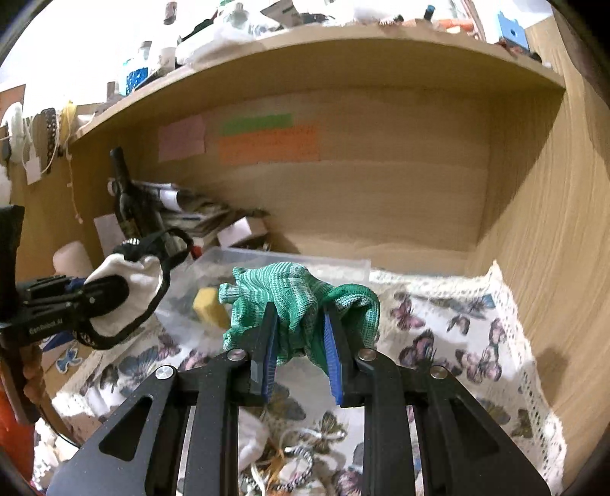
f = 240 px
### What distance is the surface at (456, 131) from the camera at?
29.3 cm or so.

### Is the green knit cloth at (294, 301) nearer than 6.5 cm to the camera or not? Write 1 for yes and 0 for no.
0

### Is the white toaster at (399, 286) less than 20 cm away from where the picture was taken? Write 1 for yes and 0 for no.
No white toaster in view, so I can't say.

